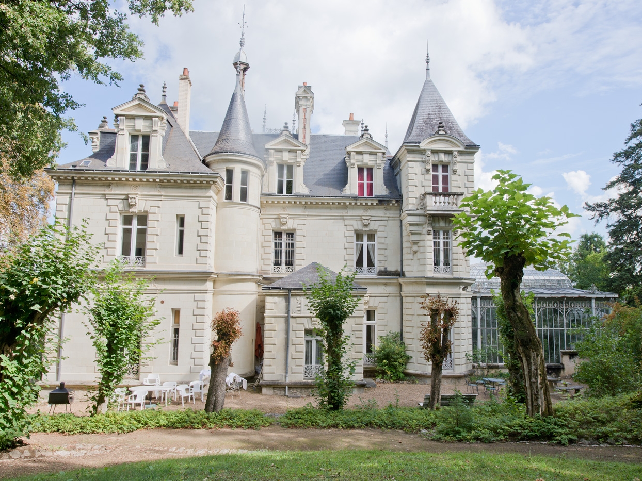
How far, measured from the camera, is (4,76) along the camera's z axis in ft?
30.5

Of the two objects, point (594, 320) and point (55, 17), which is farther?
point (594, 320)

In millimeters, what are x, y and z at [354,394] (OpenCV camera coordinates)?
(1361, 6180, 15936)

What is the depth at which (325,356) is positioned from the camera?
12.9m

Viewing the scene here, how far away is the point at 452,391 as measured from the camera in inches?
640

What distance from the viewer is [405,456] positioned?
26.1 feet

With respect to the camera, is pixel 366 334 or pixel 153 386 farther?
pixel 366 334

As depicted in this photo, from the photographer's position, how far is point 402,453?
328 inches

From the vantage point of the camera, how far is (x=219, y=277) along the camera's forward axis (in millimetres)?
18588

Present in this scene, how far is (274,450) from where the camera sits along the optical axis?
8919 millimetres

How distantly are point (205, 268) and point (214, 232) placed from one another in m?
2.13

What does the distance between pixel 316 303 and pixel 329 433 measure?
13.4ft

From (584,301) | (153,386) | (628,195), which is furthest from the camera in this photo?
(628,195)

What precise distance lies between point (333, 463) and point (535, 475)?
3.51 metres

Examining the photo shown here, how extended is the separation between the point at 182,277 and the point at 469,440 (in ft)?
41.4

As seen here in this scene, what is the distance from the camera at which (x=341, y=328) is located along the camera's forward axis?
1298cm

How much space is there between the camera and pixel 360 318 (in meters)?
17.3

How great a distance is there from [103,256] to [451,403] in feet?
47.3

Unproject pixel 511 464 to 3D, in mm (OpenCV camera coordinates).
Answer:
(3490, 4106, 7207)

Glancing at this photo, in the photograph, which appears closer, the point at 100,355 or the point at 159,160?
the point at 100,355

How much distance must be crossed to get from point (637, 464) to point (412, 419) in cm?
505

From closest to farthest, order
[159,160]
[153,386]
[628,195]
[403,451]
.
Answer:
[403,451]
[153,386]
[159,160]
[628,195]

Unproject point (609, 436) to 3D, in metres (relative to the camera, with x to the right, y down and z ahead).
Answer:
(6.76, 4.61, 9.14)
